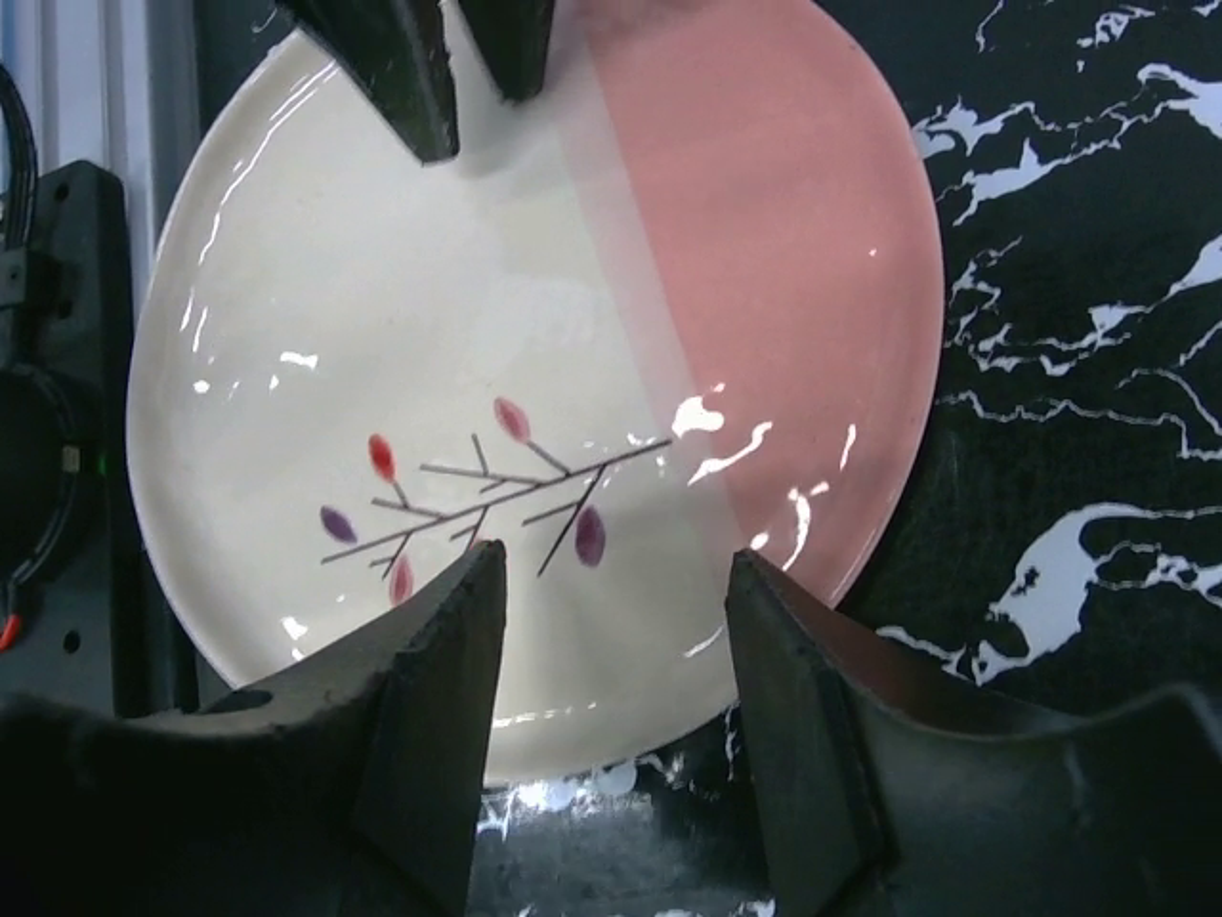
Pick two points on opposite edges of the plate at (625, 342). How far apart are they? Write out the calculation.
Real size ~ 16.1 cm
Edge pixels: (535, 102), (535, 776)
Size in the image = 776 - 102 = 674 px
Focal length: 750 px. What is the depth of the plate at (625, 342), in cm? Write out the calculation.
Distance from the camera = focal length * real size / size in the image = 750 * 16.1 / 674 = 17.9 cm
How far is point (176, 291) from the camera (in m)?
0.21
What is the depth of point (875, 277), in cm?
15.6
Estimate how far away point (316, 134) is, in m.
0.21
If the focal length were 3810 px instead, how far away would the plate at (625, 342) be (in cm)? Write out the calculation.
Distance from the camera = focal length * real size / size in the image = 3810 * 16.1 / 674 = 91.0 cm
